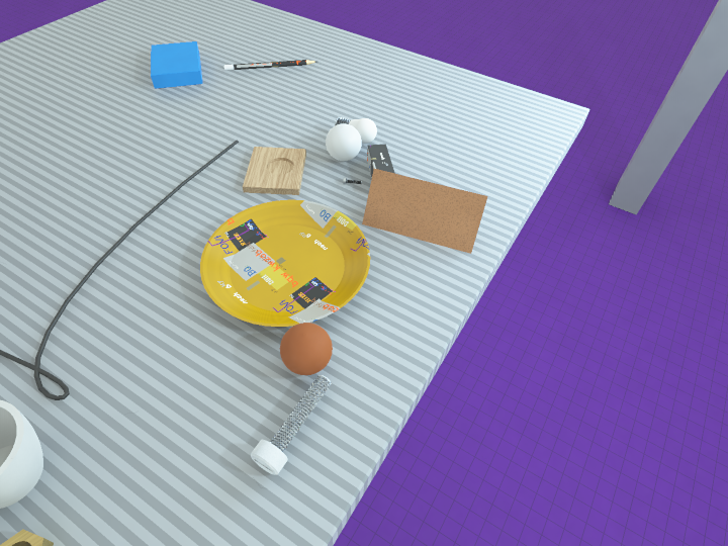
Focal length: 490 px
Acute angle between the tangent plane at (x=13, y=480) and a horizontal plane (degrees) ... 83
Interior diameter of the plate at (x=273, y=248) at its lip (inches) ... 5.7
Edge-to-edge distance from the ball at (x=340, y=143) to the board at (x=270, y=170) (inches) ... 1.0
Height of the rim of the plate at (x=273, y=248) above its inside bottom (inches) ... 0.5
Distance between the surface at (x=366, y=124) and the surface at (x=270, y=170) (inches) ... 4.8
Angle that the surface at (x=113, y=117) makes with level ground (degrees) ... 0
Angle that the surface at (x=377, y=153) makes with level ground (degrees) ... 0
